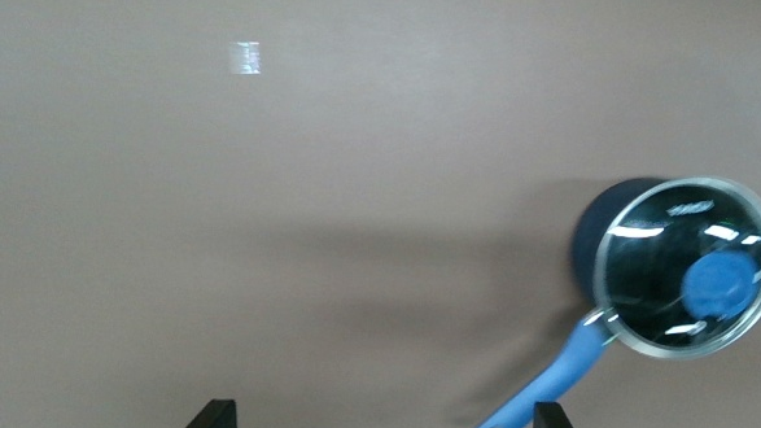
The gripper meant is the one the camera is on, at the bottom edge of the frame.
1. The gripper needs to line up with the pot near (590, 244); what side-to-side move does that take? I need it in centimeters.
17.0 centimeters right
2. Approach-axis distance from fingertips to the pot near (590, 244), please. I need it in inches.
12.1 inches
